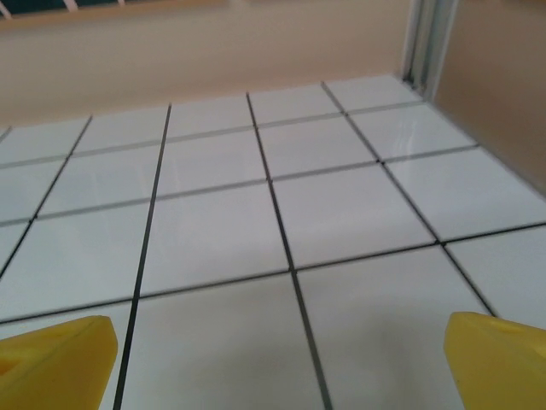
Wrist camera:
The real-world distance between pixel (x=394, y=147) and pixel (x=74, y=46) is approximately 39.2 cm.
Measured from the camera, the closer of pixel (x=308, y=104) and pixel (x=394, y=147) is pixel (x=394, y=147).
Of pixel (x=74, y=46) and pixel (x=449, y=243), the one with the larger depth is pixel (x=74, y=46).
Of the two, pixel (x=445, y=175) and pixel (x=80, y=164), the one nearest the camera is pixel (x=445, y=175).
